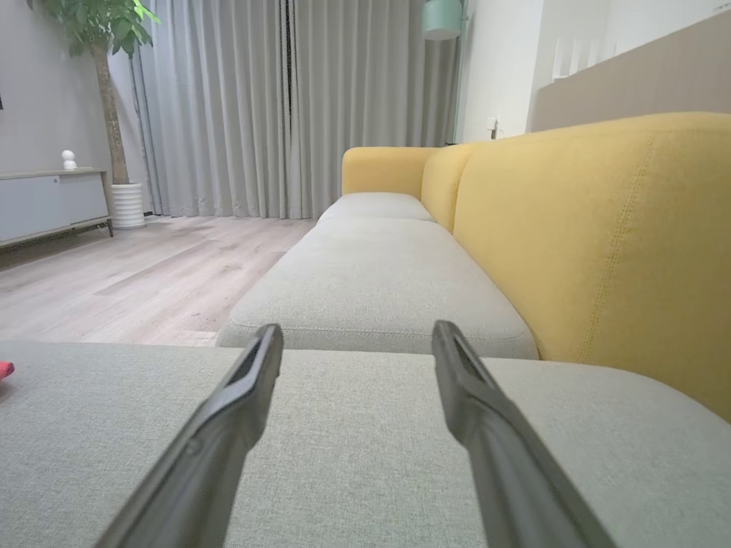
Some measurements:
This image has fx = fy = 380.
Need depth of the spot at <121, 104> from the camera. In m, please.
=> 3.277 meters.
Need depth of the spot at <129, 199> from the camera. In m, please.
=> 2.949 meters.
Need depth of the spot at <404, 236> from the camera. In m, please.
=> 1.197 meters.
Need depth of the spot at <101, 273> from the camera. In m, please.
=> 1.905 meters.
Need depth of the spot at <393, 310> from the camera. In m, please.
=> 0.651 meters.
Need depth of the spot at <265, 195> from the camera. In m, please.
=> 3.652 meters.
